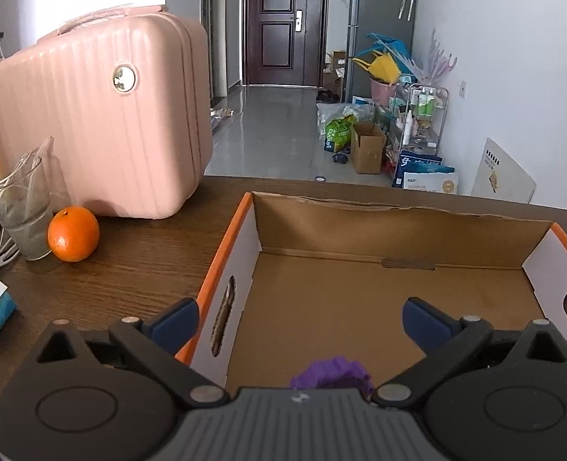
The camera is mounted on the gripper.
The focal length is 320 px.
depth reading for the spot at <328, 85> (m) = 3.84
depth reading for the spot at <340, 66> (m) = 3.30
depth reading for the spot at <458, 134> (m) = 1.50
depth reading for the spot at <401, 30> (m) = 2.24
